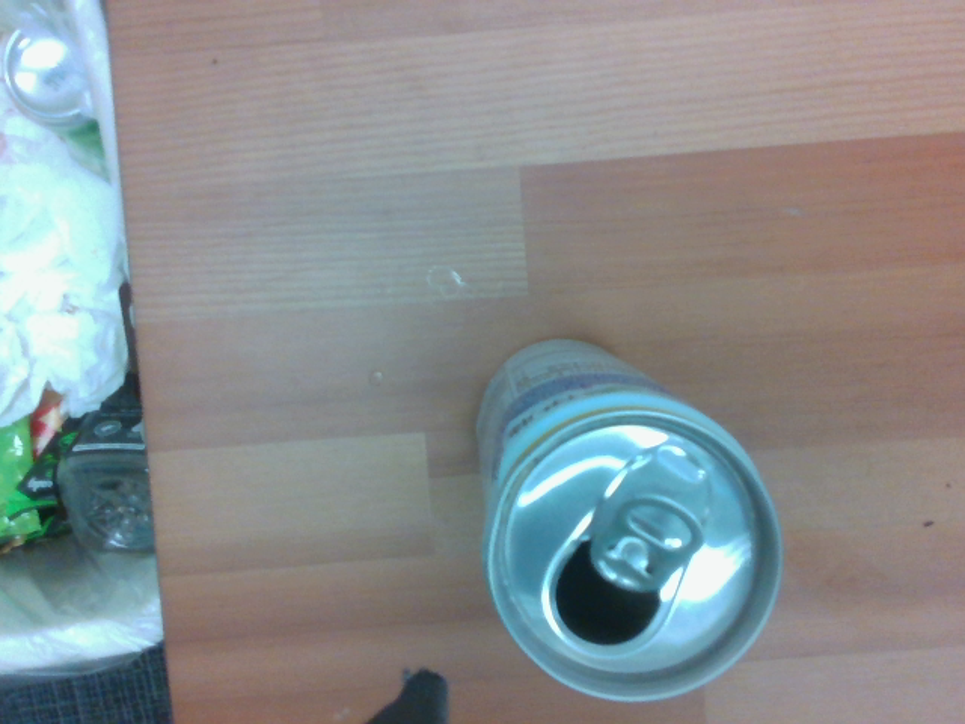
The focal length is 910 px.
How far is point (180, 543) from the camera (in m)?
0.312
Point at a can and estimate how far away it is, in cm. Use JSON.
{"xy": [631, 543], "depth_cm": 16.2}
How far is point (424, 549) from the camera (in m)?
0.313
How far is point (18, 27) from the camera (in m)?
0.406
